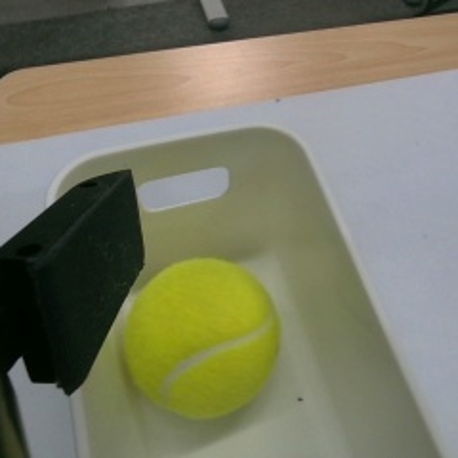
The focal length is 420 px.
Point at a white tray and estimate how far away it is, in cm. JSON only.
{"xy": [323, 207], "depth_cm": 15.7}
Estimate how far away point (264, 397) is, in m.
0.205
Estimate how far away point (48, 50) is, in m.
1.301
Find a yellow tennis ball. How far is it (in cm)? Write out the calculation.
Pixel: (201, 336)
Edge pixels: (167, 407), (238, 265)
Size in pixels = √((238 - 167)² + (407 - 265)²) = 159 px
Physical size ≈ 6.2 cm
Depth = focal length · physical size / size in pixels = 420 · 6.2 / 159 = 16.4 cm
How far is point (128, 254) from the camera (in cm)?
9.4
